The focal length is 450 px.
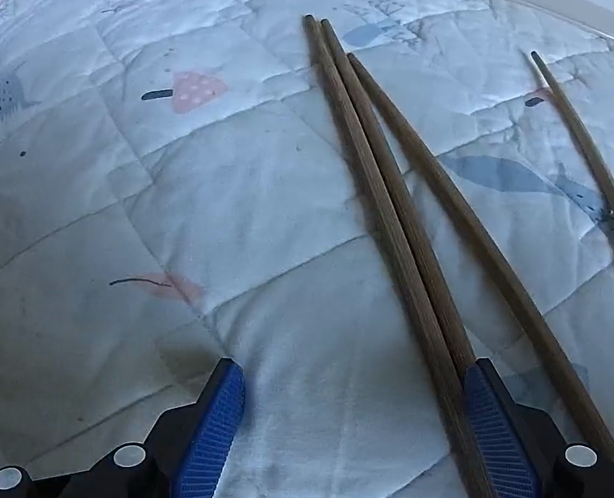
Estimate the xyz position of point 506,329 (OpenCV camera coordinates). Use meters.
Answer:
(0.064, 0.026, 0.132)

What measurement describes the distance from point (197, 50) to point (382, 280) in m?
0.147

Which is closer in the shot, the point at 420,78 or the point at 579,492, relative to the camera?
the point at 579,492

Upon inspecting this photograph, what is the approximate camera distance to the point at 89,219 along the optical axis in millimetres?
149

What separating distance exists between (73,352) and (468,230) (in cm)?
13.8

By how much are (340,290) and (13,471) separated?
0.105 meters

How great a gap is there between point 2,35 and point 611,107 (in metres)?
0.382

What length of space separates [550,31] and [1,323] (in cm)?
33.3

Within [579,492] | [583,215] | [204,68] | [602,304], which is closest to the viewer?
[579,492]

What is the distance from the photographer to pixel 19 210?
0.151 metres

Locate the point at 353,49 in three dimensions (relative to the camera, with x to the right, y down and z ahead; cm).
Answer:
(2.1, -9.9, 20.4)

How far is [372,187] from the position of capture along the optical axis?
0.156 metres

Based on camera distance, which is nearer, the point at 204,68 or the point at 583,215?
the point at 583,215

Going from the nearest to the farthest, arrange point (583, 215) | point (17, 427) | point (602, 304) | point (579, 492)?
point (579, 492) → point (17, 427) → point (602, 304) → point (583, 215)

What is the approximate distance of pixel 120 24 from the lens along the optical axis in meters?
0.217

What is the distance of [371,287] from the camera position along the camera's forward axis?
0.455ft

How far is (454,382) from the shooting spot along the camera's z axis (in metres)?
0.121

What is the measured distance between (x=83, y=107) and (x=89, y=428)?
0.457ft

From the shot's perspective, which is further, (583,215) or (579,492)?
(583,215)

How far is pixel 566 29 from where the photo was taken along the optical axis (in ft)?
0.790

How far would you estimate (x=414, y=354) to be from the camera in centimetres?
12.7

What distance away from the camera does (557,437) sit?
7.6 centimetres

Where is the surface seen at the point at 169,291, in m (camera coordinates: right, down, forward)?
(-0.044, 0.013, 0.137)
